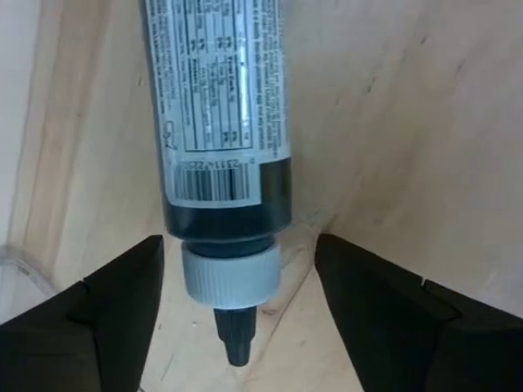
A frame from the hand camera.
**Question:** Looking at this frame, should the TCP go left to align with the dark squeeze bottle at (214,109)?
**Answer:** Yep.

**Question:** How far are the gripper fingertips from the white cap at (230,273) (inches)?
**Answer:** Around 0.8 inches to the white cap at (230,273).

